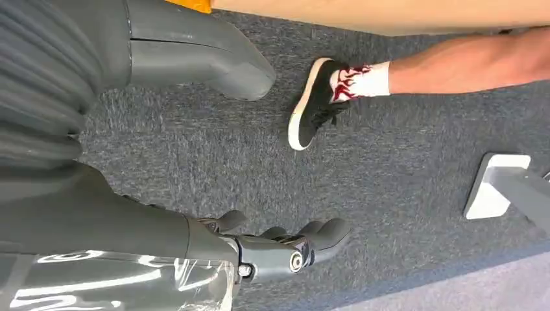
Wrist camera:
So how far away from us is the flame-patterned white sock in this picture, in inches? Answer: 28
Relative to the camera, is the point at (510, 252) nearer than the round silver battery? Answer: Not visible.
